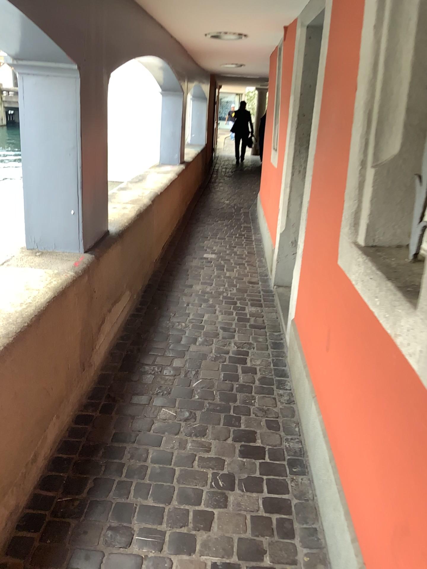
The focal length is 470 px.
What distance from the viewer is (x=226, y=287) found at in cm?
381

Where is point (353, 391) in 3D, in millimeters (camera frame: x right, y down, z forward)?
(438, 351, 1473)

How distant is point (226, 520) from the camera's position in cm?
167

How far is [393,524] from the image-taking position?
3.48ft

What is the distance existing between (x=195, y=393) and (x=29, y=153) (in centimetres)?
142

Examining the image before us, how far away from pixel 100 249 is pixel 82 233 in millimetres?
143

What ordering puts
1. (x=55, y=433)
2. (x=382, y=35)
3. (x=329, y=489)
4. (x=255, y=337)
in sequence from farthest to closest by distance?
1. (x=255, y=337)
2. (x=55, y=433)
3. (x=329, y=489)
4. (x=382, y=35)

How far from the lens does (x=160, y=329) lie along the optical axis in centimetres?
306

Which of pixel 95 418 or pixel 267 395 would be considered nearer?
pixel 95 418

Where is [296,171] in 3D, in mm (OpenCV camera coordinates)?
(620, -799, 3533)

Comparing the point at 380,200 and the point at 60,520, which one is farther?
the point at 60,520

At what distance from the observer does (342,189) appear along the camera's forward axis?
1912 millimetres

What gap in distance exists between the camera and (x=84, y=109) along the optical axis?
2201mm

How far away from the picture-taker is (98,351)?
2506 mm

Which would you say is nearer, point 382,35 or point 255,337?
point 382,35

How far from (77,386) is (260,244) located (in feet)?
9.85

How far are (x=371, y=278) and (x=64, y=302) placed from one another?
124cm

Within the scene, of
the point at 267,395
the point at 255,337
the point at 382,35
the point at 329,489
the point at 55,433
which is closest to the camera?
the point at 382,35

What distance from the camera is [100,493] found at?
1763mm

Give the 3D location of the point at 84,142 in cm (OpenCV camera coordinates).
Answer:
(-61, -65, 225)

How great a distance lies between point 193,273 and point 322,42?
7.40 feet

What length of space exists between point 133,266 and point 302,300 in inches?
54.7

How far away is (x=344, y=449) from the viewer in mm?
1507
